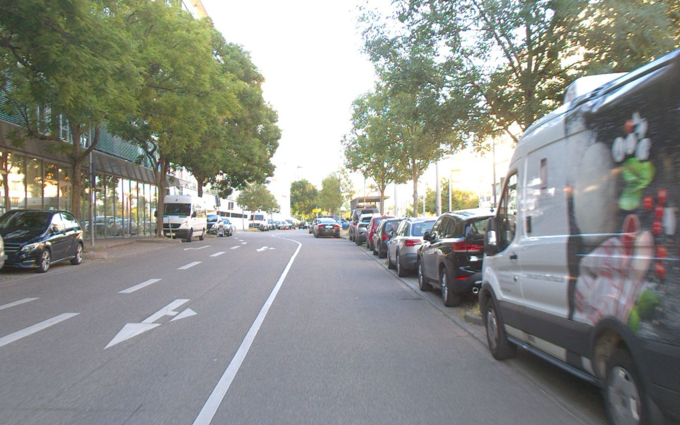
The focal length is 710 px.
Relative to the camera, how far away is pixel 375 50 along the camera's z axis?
1181cm

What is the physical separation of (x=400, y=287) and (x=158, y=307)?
5989mm

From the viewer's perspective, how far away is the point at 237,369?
7399mm

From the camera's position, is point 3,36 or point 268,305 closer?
point 268,305

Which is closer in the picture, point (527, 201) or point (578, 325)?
point (578, 325)

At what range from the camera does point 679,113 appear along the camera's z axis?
4010mm

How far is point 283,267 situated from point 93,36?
10015mm

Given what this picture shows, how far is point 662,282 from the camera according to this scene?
4.26 meters

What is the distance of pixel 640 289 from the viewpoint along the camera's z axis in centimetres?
452

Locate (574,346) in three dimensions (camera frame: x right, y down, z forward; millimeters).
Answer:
(1854, 1008, 5685)

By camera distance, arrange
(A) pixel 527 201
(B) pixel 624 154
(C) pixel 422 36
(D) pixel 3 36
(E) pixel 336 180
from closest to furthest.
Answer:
(B) pixel 624 154
(A) pixel 527 201
(C) pixel 422 36
(D) pixel 3 36
(E) pixel 336 180

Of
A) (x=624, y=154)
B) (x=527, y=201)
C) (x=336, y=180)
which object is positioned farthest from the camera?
(x=336, y=180)

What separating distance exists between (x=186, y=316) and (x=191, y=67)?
11511mm

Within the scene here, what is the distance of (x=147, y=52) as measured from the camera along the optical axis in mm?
20257

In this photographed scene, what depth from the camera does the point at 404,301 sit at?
13.3 m

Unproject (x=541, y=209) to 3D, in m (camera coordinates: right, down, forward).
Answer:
(1.79, -0.02, 6.37)

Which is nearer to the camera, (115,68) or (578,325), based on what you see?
(578,325)

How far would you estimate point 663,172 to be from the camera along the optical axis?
13.9 ft

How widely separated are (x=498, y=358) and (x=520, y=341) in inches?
35.9

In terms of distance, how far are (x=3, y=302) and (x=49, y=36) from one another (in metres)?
5.26

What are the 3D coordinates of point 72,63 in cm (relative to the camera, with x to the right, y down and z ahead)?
(-550, -292, 1456)

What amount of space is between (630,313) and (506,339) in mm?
3159

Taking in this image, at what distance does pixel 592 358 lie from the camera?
5.36m
